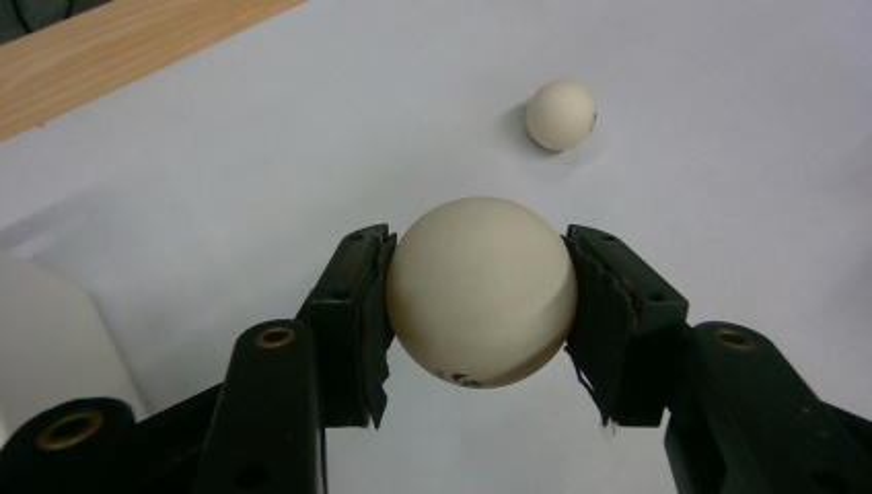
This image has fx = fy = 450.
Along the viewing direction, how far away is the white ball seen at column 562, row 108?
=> 0.248 m
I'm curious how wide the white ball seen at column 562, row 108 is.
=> 0.038 m
